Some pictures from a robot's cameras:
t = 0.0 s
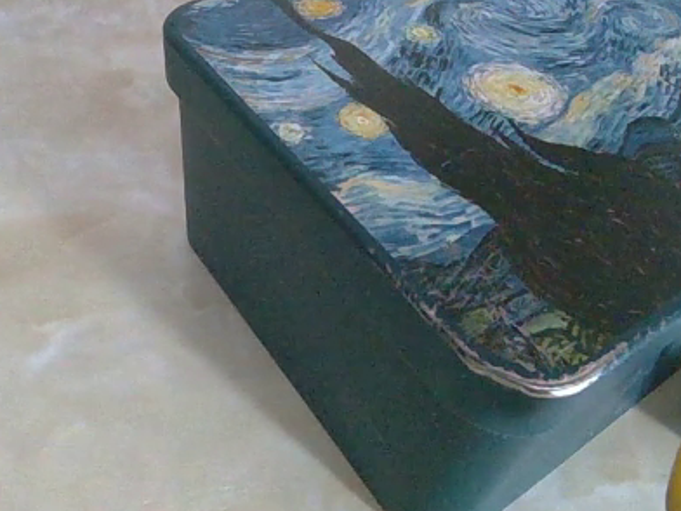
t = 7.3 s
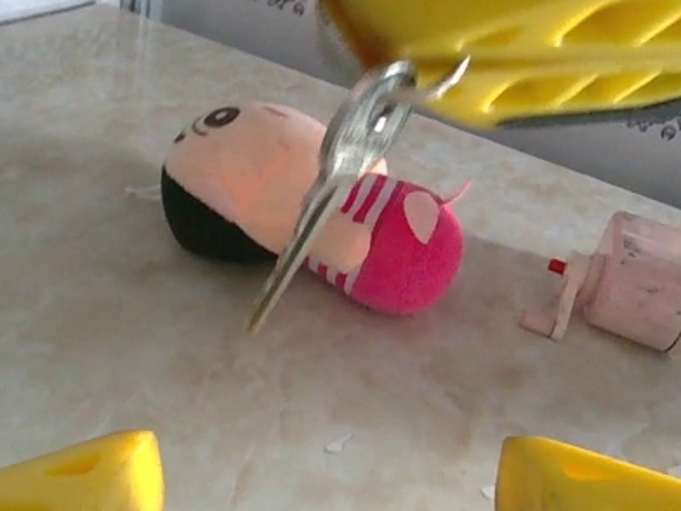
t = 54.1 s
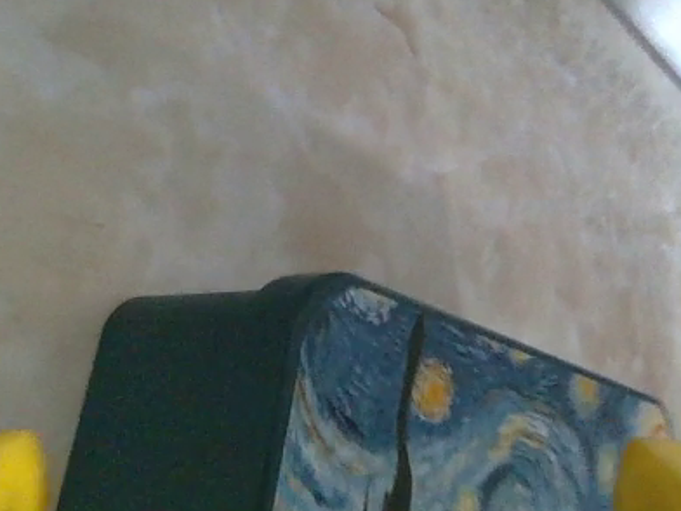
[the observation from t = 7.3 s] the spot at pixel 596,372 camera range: 15.9 in
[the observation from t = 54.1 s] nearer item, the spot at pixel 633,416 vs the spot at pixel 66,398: the spot at pixel 66,398
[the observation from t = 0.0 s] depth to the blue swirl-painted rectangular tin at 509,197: 5.2 in
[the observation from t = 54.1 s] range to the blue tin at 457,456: 5.8 in
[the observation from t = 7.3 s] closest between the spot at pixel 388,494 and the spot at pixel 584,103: the spot at pixel 584,103
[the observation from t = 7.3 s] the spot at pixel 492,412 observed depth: 14.1 in
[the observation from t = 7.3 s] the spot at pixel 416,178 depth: 22.4 in
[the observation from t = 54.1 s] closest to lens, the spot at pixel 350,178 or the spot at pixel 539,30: the spot at pixel 350,178
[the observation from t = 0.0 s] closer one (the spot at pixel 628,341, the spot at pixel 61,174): the spot at pixel 628,341
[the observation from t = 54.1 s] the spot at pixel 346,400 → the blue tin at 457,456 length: 1.4 in
